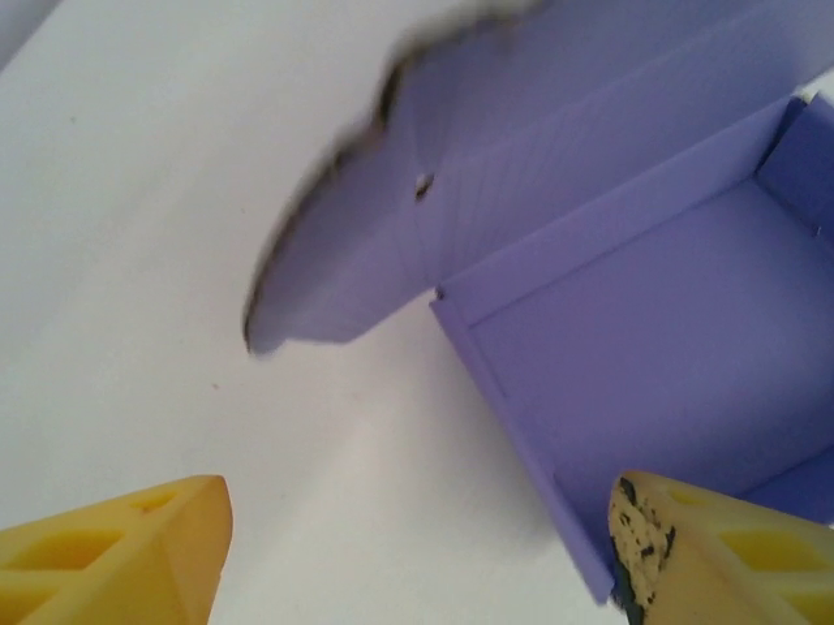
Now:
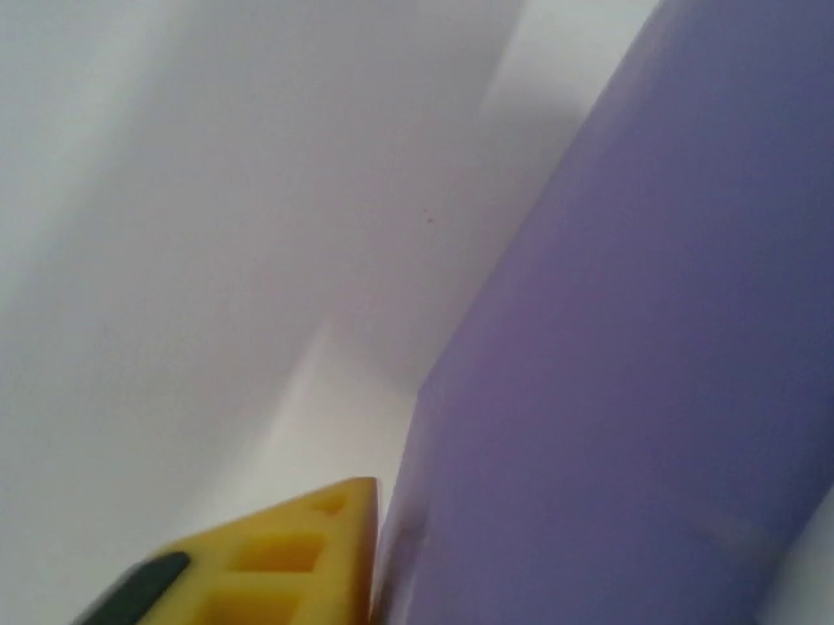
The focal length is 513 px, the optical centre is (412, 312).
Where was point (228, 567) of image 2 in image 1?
on the gripper
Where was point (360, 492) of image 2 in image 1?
on the gripper
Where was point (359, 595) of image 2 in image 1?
on the gripper
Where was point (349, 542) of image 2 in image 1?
on the gripper
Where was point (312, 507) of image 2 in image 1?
on the gripper
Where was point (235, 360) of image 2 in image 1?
[477, 452]
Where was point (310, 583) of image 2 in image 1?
on the gripper
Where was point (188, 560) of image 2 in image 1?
on the gripper
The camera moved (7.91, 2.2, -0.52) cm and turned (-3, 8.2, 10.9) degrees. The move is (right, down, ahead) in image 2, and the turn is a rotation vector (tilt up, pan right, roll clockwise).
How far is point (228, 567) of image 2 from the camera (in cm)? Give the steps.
Match in image 1: it moves with the camera, so can't triangulate
Estimated depth: about 6.2 cm
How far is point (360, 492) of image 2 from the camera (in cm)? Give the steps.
Match in image 1: it moves with the camera, so can't triangulate
Estimated depth: about 8.4 cm
